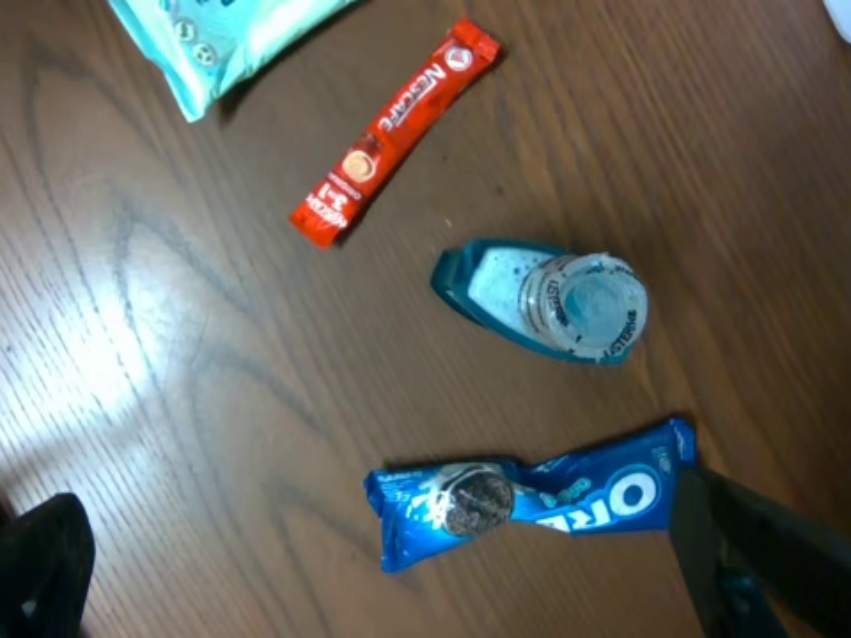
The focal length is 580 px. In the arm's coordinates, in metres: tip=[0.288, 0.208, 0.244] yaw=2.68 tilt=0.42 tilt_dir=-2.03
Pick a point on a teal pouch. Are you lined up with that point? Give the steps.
Teal pouch: at (211, 41)
Going straight down, the gripper lands at: (365, 370)
Error right in the picture ≈ -0.083 m
Error up in the picture ≈ 0.182 m
Picture right, in the arm's axes = (cos(yaw), sin(yaw)) = (cos(2.68), sin(2.68)) = (-0.895, 0.445)
Picture up, in the arm's axes = (-sin(yaw), cos(yaw)) = (-0.445, -0.895)
Move = error right * picture right + error up * picture up = -0.083 * (-0.895, 0.445) + 0.182 * (-0.445, -0.895) = (-0.007, -0.200) m
Target = tip + move = (0.288, 0.208) + (-0.007, -0.200) = (0.281, 0.008) m
Length of the move = sqrt((-0.007)^2 + (-0.200)^2) = 0.200 m
Lined up (within 0.02 m)? 0.200 >= 0.02, so no
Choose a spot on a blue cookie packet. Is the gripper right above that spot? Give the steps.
Blue cookie packet: at (598, 490)
Going straight down, the gripper lands at: (365, 370)
Error right in the picture ≈ 0.126 m
Error up in the picture ≈ -0.061 m
Picture right, in the arm's axes = (cos(yaw), sin(yaw)) = (cos(2.68), sin(2.68)) = (-0.895, 0.445)
Picture up, in the arm's axes = (-sin(yaw), cos(yaw)) = (-0.445, -0.895)
Move = error right * picture right + error up * picture up = 0.126 * (-0.895, 0.445) + (-0.061) * (-0.445, -0.895) = (-0.086, 0.111) m
Target = tip + move = (0.288, 0.208) + (-0.086, 0.111) = (0.202, 0.319) m
Length of the move = sqrt((-0.086)^2 + 0.111^2) = 0.140 m
Lined up (within 0.02 m)? 0.140 >= 0.02, so no
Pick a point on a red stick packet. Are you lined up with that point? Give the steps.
Red stick packet: at (337, 201)
Going straight down, the gripper lands at: (365, 370)
Error right in the picture ≈ -0.015 m
Error up in the picture ≈ 0.098 m
Picture right, in the arm's axes = (cos(yaw), sin(yaw)) = (cos(2.68), sin(2.68)) = (-0.895, 0.445)
Picture up, in the arm's axes = (-sin(yaw), cos(yaw)) = (-0.445, -0.895)
Move = error right * picture right + error up * picture up = -0.015 * (-0.895, 0.445) + 0.098 * (-0.445, -0.895) = (-0.030, -0.094) m
Target = tip + move = (0.288, 0.208) + (-0.030, -0.094) = (0.258, 0.114) m
Length of the move = sqrt((-0.030)^2 + (-0.094)^2) = 0.099 m
Lined up (within 0.02 m)? 0.099 >= 0.02, so no
